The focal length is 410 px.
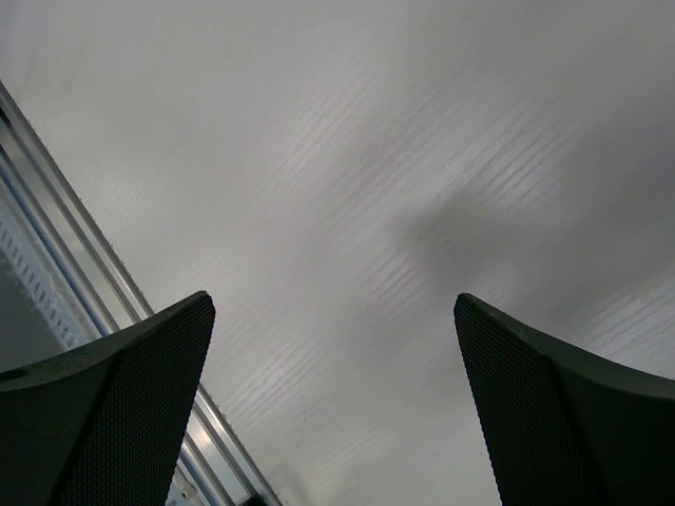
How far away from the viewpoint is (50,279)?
0.384 metres

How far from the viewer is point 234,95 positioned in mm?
252

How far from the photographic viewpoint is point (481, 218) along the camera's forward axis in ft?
0.645

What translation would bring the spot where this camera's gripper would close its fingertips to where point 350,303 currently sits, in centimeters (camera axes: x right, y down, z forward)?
(0.9, 1.1, 8.8)

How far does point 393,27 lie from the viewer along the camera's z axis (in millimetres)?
200

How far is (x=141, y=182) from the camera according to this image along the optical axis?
304 mm

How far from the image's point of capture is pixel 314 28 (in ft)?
0.722

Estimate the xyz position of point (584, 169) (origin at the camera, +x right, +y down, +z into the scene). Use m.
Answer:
(0.104, -0.035, 0.173)

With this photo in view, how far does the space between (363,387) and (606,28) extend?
0.683 feet

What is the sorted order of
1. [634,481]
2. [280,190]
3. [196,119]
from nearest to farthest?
[634,481]
[280,190]
[196,119]

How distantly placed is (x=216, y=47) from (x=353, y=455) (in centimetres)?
26.6

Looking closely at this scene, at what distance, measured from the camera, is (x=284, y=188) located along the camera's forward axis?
24.6cm

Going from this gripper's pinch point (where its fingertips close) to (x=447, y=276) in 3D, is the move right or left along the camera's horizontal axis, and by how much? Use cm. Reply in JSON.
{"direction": "right", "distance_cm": 5.8}

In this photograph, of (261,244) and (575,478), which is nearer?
(575,478)

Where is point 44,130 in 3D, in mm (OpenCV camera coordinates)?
(-253, -105, 352)

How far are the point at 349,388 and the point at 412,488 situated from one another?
6.8 cm

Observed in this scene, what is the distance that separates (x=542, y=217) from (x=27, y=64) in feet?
1.367

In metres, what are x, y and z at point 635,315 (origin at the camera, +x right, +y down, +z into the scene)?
(0.126, 0.027, 0.173)

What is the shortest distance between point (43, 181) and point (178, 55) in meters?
0.198

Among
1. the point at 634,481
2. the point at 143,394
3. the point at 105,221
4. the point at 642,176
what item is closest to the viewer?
the point at 634,481

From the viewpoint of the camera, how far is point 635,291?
172 millimetres

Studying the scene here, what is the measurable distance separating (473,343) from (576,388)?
0.057 meters

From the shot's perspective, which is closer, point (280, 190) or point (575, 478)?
point (575, 478)

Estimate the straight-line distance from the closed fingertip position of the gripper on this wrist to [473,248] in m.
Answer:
0.087

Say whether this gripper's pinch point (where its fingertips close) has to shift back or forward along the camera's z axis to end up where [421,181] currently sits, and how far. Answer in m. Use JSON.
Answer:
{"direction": "forward", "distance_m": 0.058}

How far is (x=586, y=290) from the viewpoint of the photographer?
0.592 feet

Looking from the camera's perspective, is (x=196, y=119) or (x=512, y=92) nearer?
(x=512, y=92)
